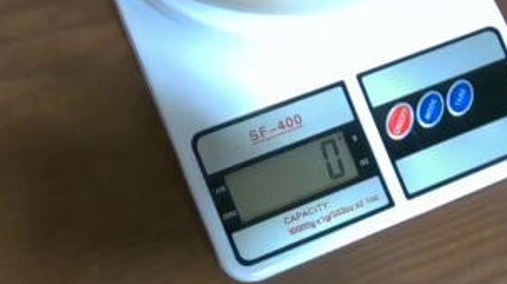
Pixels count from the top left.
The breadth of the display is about 2.1 centimeters.
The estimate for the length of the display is 5.1 centimeters.
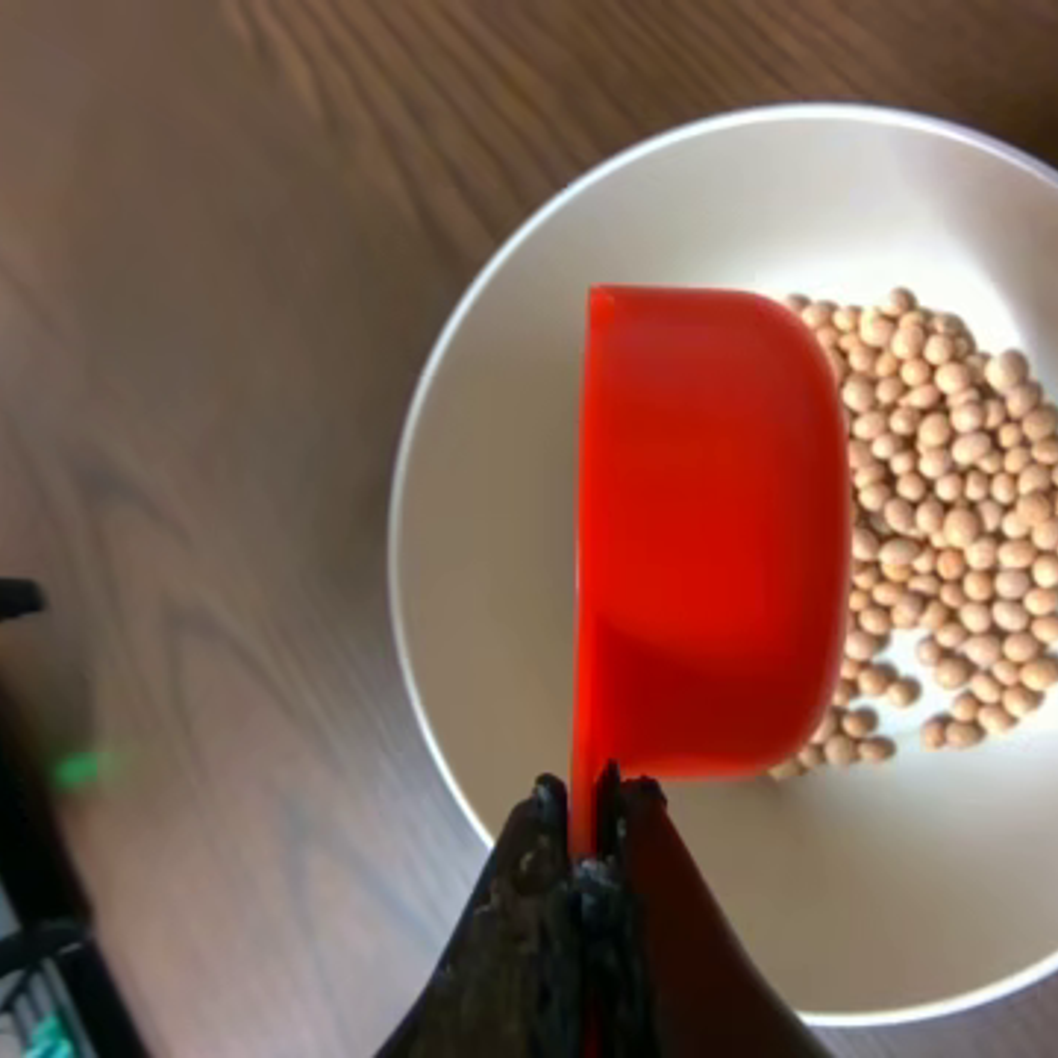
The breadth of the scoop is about 2.9 centimeters.
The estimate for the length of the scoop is 5.4 centimeters.
